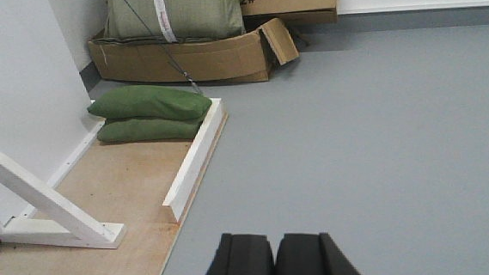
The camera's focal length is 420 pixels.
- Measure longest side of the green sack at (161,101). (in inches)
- 18.2in
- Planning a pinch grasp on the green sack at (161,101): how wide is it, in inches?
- 4.9in
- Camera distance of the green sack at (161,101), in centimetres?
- 167.6cm
